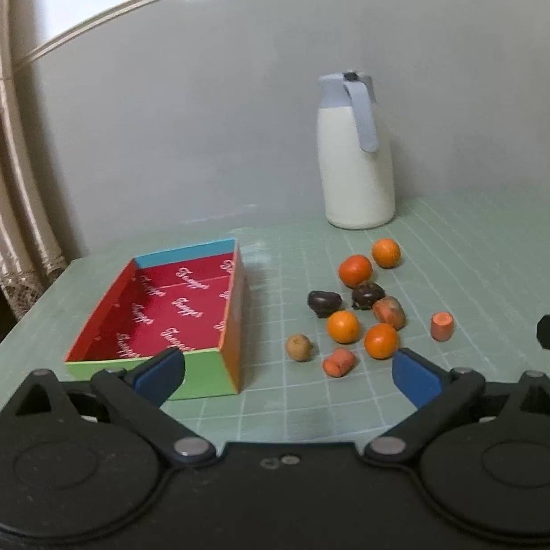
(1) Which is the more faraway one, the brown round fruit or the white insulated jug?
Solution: the white insulated jug
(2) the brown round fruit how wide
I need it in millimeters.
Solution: 25 millimeters
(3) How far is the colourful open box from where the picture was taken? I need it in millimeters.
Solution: 409 millimeters
